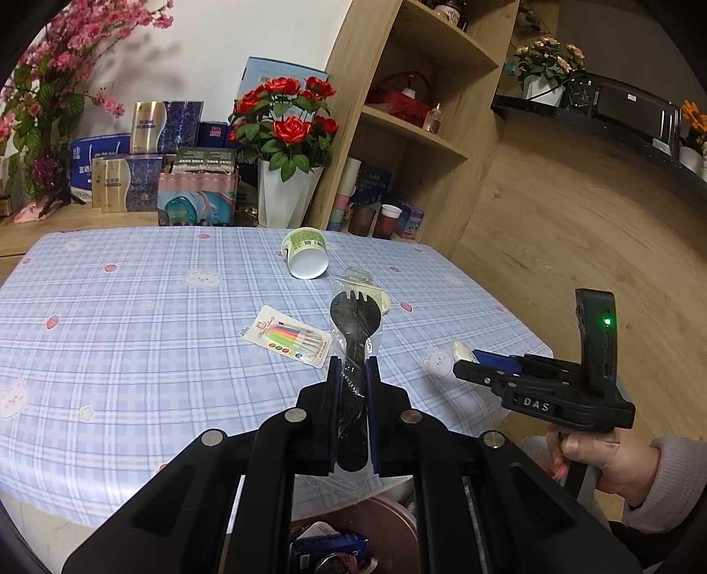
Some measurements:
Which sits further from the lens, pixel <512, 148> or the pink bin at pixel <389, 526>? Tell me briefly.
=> Pixel <512, 148>, by depth.
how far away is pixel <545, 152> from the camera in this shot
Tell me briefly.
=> Maybe 604 mm.
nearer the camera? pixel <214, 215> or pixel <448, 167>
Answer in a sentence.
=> Pixel <214, 215> is closest.
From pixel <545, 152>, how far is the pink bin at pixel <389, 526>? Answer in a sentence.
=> That's roughly 1034 mm.
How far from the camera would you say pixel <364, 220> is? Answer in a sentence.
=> It's roughly 837 mm from the lens.
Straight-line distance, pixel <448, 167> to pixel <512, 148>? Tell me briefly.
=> Somewhere around 249 mm.
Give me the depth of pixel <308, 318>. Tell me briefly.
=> About 405 mm.
